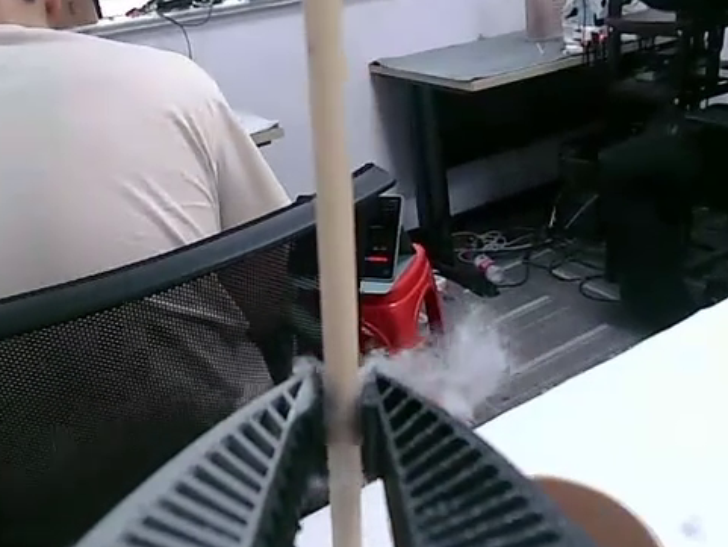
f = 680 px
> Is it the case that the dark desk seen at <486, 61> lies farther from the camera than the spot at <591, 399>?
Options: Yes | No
Yes
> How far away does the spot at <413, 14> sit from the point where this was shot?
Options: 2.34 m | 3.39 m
2.34 m
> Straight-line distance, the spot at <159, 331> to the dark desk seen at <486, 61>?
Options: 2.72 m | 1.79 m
1.79 m
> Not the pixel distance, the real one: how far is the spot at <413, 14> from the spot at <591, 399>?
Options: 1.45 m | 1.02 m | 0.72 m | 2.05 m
2.05 m
